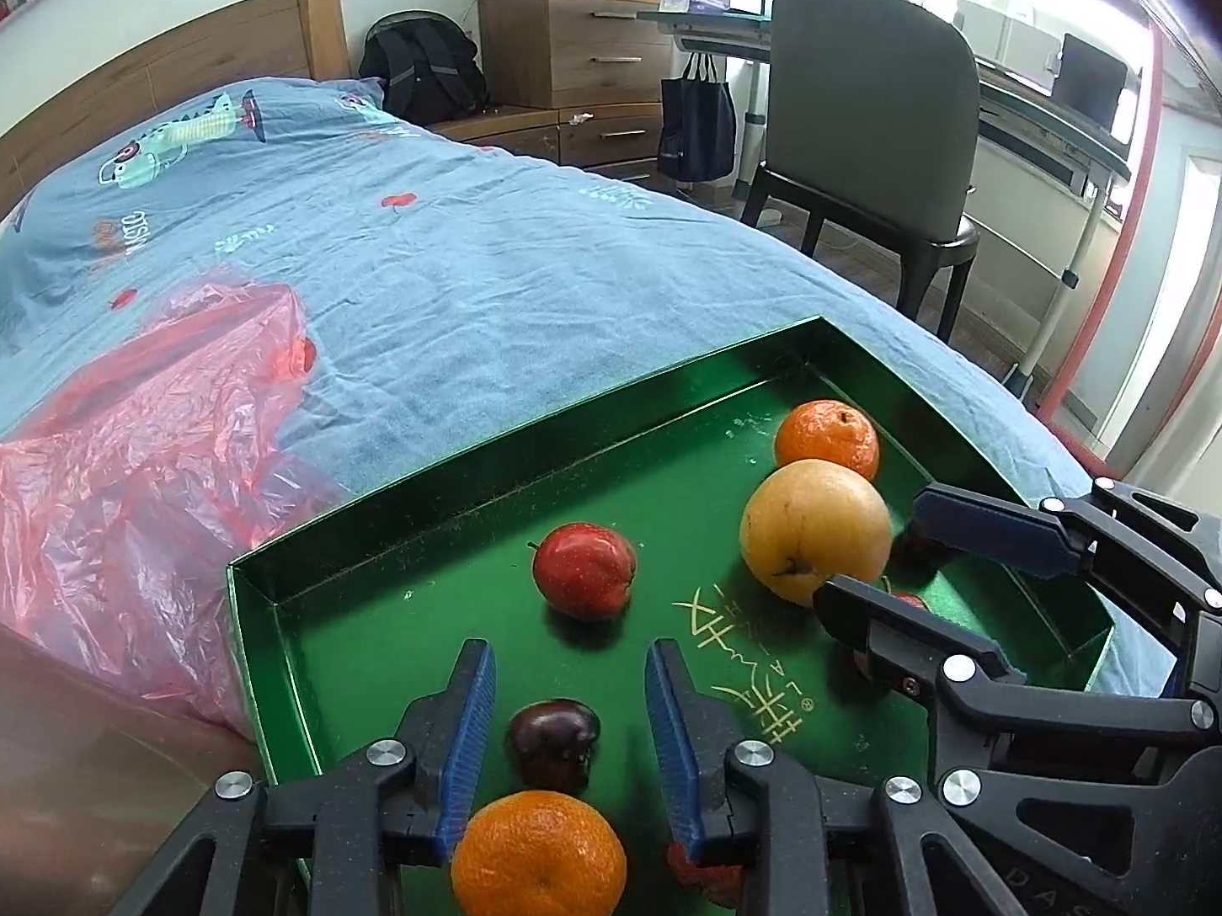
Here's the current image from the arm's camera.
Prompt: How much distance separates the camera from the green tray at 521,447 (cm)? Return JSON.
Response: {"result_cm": 19.9}

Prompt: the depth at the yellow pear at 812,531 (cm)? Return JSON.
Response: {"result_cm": 14.9}

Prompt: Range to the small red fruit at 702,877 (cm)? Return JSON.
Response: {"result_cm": 10.6}

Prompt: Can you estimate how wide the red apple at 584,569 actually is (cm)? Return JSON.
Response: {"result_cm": 3.3}

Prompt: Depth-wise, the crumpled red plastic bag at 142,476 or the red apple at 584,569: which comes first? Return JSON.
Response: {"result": "red apple"}

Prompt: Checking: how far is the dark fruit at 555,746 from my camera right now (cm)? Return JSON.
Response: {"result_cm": 13.2}

